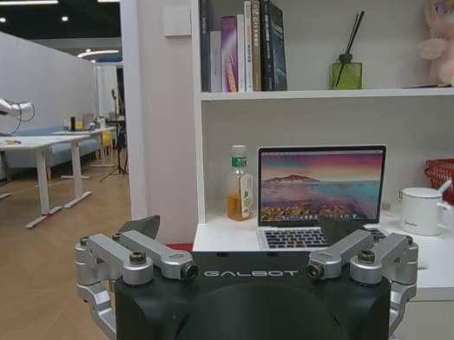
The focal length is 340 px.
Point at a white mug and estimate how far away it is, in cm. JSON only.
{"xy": [423, 210], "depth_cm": 78.8}
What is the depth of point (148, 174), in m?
1.15
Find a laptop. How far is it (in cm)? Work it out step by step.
Location: (319, 197)
Edges: (258, 197), (380, 197)
Size in pixels = 380 - 258 = 122 px
Actual size ≈ 29.6 cm
Distance = focal length * actual size / size in pixels = 340 * 29.6 / 122 = 82.5 cm
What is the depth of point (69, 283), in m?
2.10
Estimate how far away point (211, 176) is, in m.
1.14
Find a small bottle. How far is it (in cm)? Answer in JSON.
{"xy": [240, 188], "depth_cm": 91.2}
